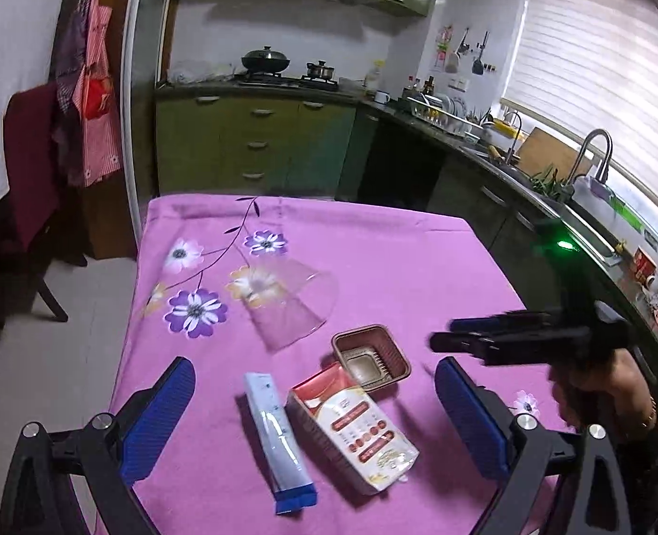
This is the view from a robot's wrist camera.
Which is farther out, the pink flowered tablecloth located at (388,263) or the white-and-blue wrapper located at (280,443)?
The pink flowered tablecloth
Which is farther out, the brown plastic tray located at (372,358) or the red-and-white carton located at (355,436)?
The brown plastic tray
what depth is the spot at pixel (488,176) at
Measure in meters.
0.955m
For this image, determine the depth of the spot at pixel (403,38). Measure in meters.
1.772m
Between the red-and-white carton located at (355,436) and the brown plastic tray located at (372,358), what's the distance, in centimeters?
11.2cm
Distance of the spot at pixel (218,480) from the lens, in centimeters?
17.5cm
